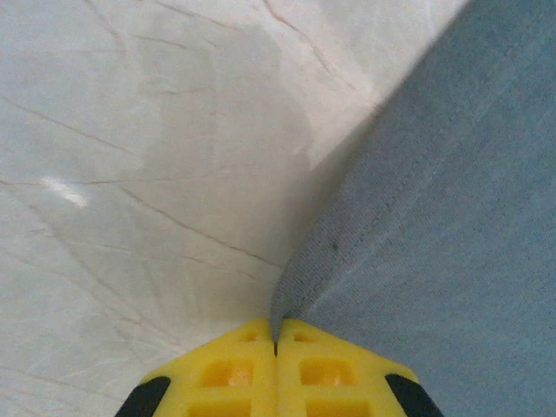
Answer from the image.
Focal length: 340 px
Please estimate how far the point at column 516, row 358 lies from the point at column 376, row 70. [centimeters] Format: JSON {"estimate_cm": 12.1}
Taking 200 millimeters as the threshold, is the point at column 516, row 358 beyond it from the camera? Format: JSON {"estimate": false}
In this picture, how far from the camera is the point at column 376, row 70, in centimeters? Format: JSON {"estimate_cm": 8.1}
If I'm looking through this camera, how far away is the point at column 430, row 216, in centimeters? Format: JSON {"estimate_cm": 9.7}
